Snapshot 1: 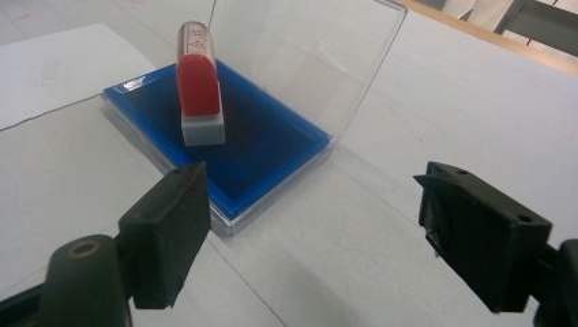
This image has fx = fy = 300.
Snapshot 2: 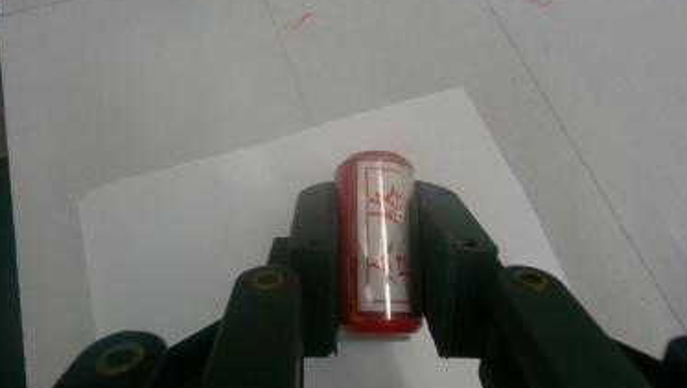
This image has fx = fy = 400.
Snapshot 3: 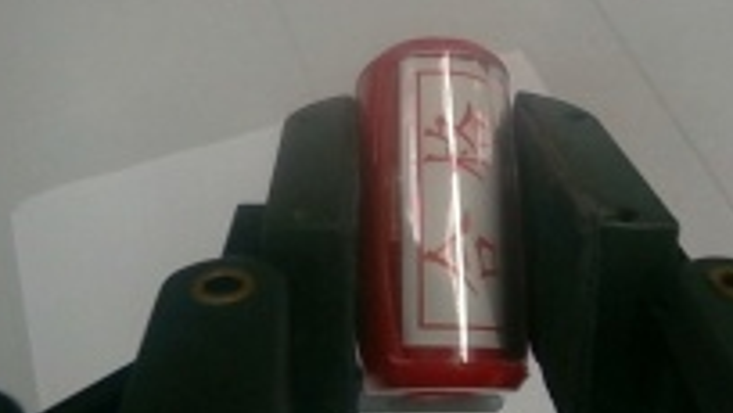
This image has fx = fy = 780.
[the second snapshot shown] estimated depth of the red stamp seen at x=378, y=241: 9 centimetres.
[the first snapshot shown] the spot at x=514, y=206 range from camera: 7 centimetres.
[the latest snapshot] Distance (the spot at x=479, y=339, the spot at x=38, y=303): 14 centimetres.
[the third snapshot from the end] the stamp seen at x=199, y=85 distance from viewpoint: 15 centimetres.
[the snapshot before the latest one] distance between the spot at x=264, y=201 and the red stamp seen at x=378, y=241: 6 centimetres.
